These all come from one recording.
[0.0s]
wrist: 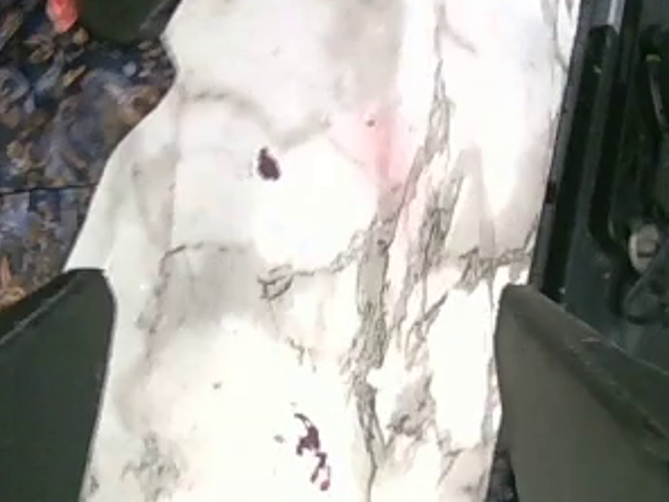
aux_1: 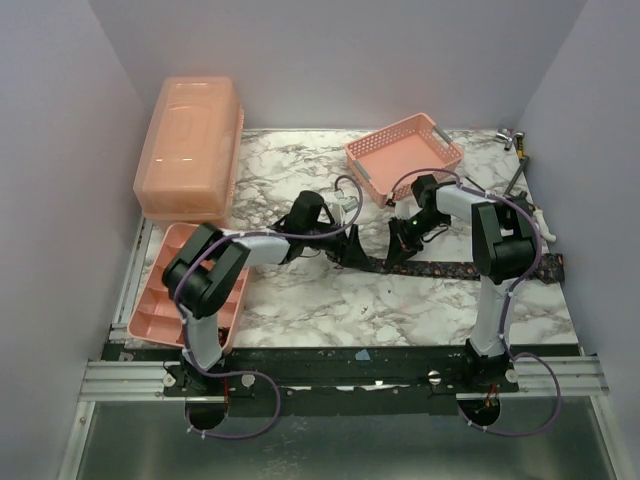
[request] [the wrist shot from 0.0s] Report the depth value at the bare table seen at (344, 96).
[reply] 27.8cm
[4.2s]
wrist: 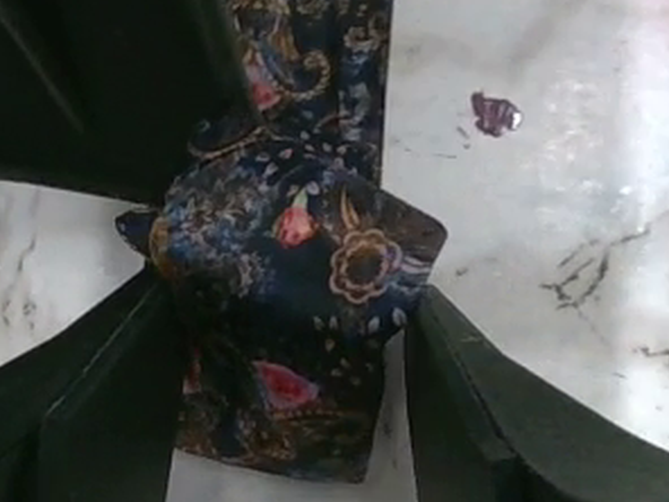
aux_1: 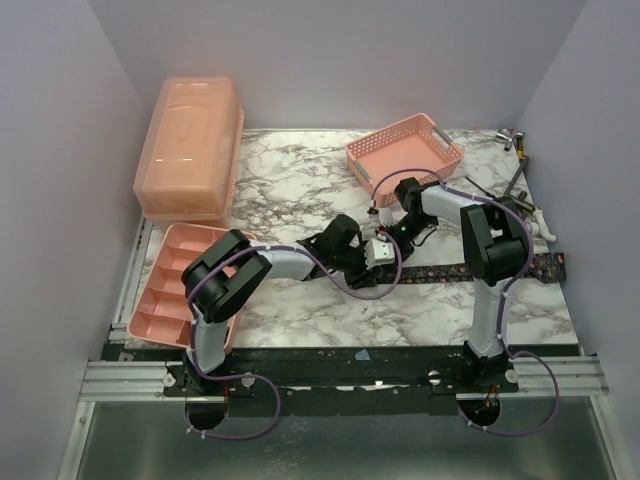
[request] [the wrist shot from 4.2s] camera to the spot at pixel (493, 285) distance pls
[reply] 16.1cm
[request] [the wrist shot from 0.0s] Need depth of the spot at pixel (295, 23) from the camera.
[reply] 26.3cm
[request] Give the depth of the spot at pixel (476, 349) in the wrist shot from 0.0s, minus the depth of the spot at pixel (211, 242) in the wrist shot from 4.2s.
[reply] 20.3cm
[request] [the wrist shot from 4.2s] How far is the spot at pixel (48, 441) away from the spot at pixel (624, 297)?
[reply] 11.3cm
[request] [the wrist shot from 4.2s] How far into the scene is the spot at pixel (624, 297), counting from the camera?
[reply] 16.1cm
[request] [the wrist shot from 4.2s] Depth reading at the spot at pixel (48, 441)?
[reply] 8.1cm
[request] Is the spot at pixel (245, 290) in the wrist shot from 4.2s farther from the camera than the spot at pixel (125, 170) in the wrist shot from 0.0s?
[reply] no
